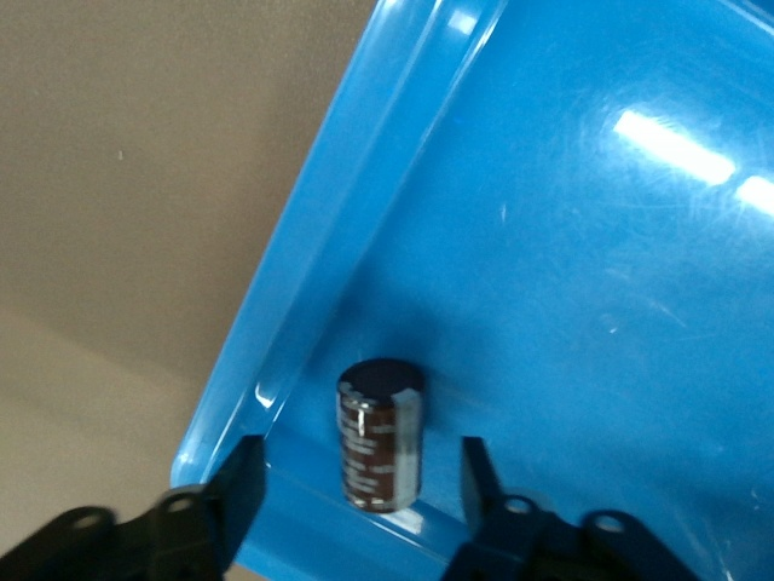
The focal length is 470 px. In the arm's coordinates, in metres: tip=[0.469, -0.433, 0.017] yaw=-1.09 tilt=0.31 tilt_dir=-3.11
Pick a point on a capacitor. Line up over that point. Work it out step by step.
Capacitor: at (380, 436)
Where the gripper would land: (361, 473)
Error right in the image ≈ 0.010 m
Error up in the image ≈ 0.025 m
Image right, in the arm's axes = (cos(yaw), sin(yaw)) = (cos(-1.09), sin(-1.09)) = (0.462, -0.887)
Image up, in the arm's axes = (-sin(yaw), cos(yaw)) = (0.887, 0.462)
Move = error right · image right + error up · image up = 0.010 · (0.462, -0.887) + 0.025 · (0.887, 0.462) = (0.027, 0.003) m
Goal = tip + move = (0.469, -0.433) + (0.027, 0.003) = (0.496, -0.430) m
Length of the move = √(0.027² + 0.003²) = 0.027 m
Lined up to begin with (within 0.02 m)? 0.027 ≥ 0.02, so no
